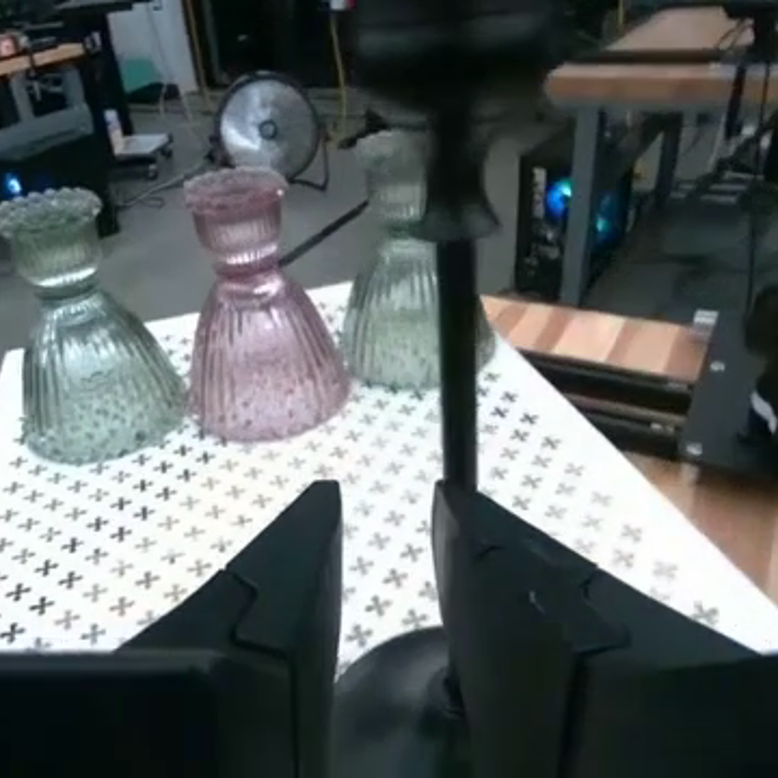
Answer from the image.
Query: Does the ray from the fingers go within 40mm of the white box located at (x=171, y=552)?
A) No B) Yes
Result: A)
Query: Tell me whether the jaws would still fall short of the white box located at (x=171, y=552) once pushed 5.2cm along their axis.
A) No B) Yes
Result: B)
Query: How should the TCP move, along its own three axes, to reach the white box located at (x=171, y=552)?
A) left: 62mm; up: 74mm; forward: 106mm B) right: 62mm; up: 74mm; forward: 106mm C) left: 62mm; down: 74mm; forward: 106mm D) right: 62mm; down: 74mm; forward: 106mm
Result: C)
